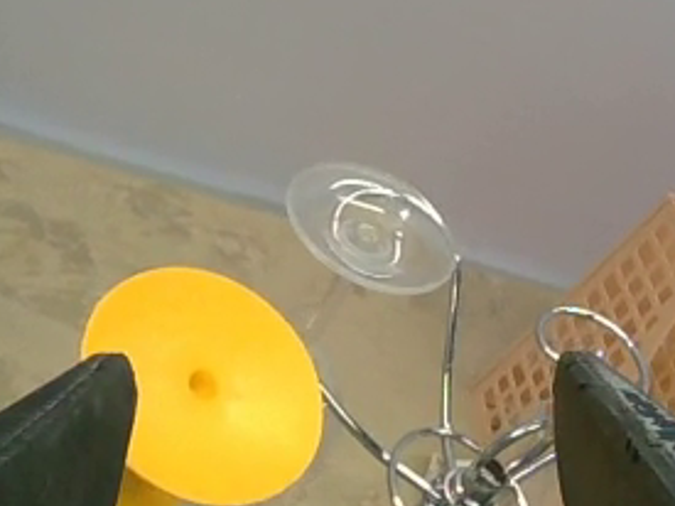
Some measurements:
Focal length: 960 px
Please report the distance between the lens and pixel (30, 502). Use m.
0.107
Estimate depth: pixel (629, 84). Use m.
0.912
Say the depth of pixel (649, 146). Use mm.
985
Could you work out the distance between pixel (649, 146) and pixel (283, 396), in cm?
79.4
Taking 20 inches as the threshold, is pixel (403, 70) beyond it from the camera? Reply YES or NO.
YES
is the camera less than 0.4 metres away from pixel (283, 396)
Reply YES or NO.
YES
